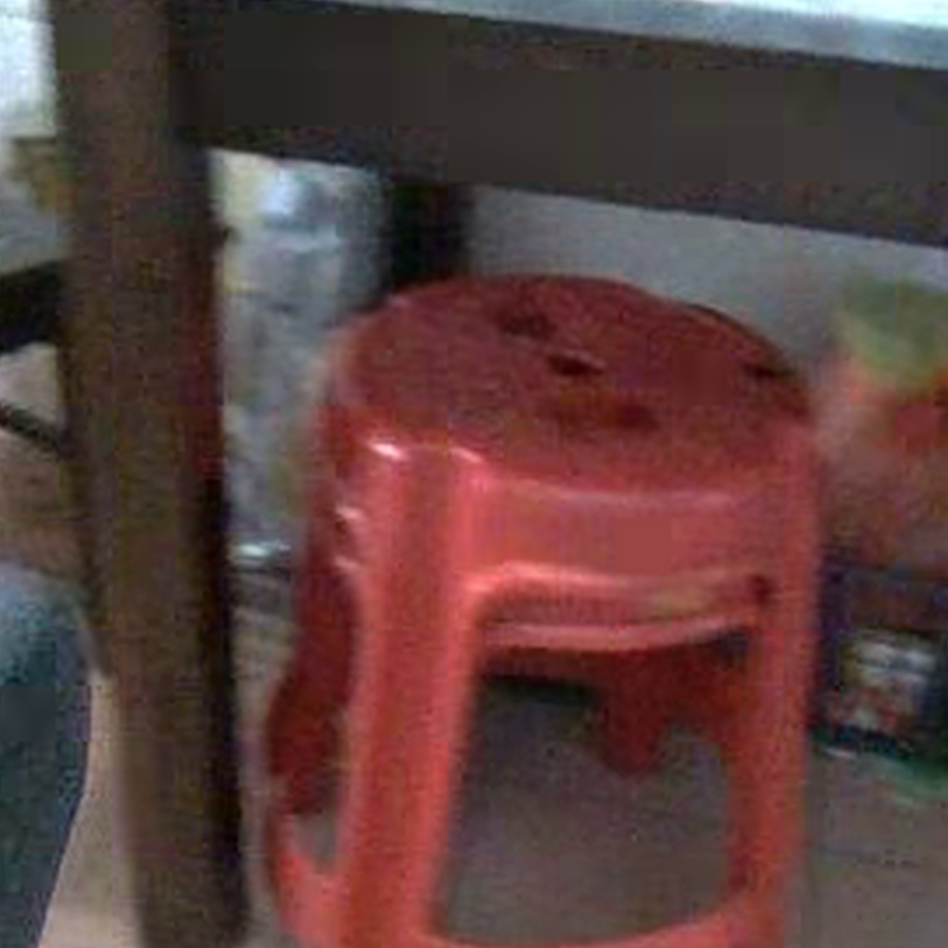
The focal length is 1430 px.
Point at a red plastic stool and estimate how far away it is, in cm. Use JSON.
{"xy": [568, 487], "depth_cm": 74.4}
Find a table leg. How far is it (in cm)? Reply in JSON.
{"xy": [141, 208], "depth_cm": 68.5}
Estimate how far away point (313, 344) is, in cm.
115.3
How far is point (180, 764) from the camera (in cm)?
89.3
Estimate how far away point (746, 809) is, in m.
0.90
